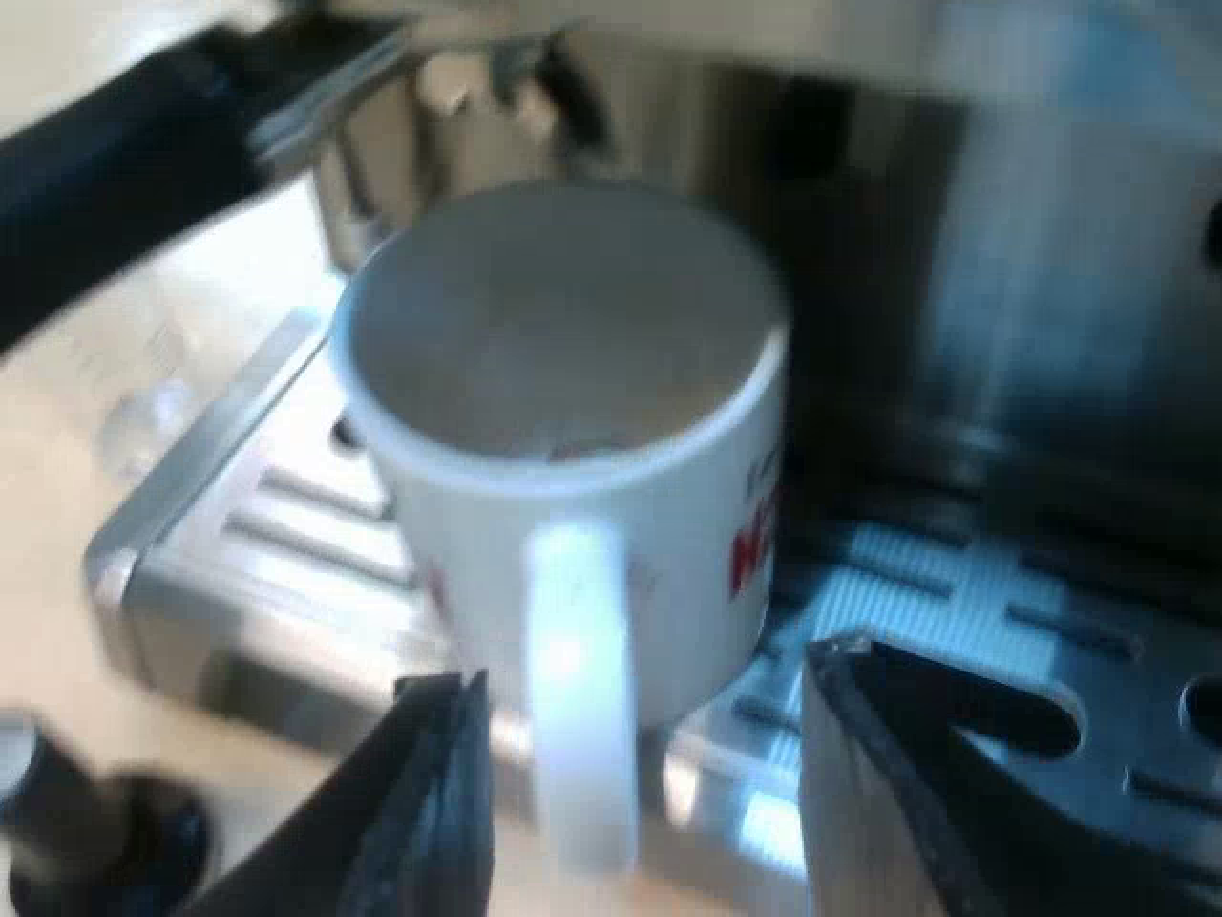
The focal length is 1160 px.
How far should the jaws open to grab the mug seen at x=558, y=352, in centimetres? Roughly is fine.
7
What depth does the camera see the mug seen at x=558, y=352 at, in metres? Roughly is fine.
0.22
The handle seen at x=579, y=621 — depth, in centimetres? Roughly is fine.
18
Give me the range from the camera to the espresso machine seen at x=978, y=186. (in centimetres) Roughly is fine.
25
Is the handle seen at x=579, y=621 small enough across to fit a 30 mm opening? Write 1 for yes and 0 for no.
1
